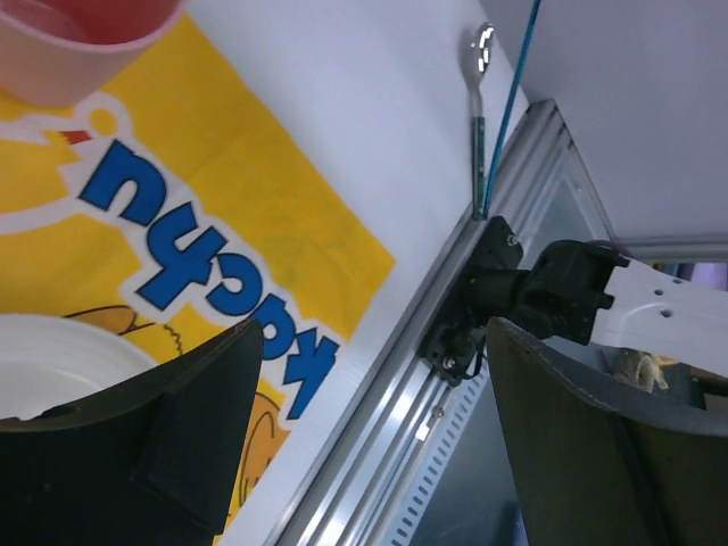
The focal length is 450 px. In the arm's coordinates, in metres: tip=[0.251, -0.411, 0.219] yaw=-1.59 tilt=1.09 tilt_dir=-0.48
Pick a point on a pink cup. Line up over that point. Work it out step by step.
Pink cup: at (64, 48)
Spot straight below the gripper: (190, 313)
Error right in the image ≈ -0.084 m
Error up in the image ≈ 0.098 m
Image right, in the arm's axes = (cos(yaw), sin(yaw)) = (cos(-1.59), sin(-1.59)) = (-0.019, -1.000)
Image up, in the arm's axes = (-sin(yaw), cos(yaw)) = (1.000, -0.019)
Move = error right * image right + error up * image up = -0.084 * (-0.019, -1.000) + 0.098 * (1.000, -0.019) = (0.100, 0.082) m
Goal = tip + move = (0.251, -0.411) + (0.100, 0.082) = (0.351, -0.329) m
Distance to move = sqrt(0.100^2 + 0.082^2) = 0.129 m
Lined up before the move (within 0.02 m)? 0.129 >= 0.02, so no
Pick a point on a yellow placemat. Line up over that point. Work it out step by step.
Yellow placemat: at (167, 216)
Spot straight below the gripper: (190, 313)
Error right in the image ≈ -0.017 m
Error up in the image ≈ 0.064 m
Image right, in the arm's axes = (cos(yaw), sin(yaw)) = (cos(-1.59), sin(-1.59)) = (-0.019, -1.000)
Image up, in the arm's axes = (-sin(yaw), cos(yaw)) = (1.000, -0.019)
Move = error right * image right + error up * image up = -0.017 * (-0.019, -1.000) + 0.064 * (1.000, -0.019) = (0.064, 0.016) m
Goal = tip + move = (0.251, -0.411) + (0.064, 0.016) = (0.315, -0.395) m
Distance to move = sqrt(0.064^2 + 0.016^2) = 0.066 m
Lined up before the move (within 0.02 m)? 0.066 >= 0.02, so no
